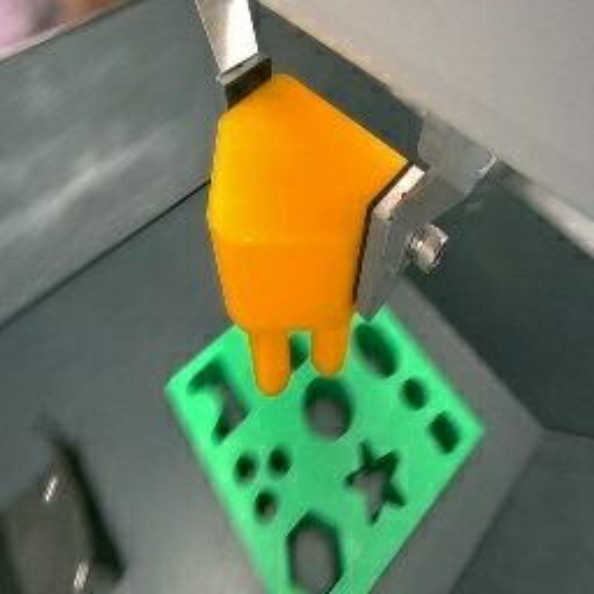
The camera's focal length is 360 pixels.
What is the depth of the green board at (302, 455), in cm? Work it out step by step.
Actual size ~ 23.0 cm
Edges: (230, 514), (425, 357)
Apparent size = sqrt((425 - 230)**2 + (514 - 357)**2) = 250 px
Distance = focal length * actual size / apparent size = 360 * 23.0 / 250 = 33.1 cm
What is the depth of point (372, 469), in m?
0.37
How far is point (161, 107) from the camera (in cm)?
52.7
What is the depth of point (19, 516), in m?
0.36
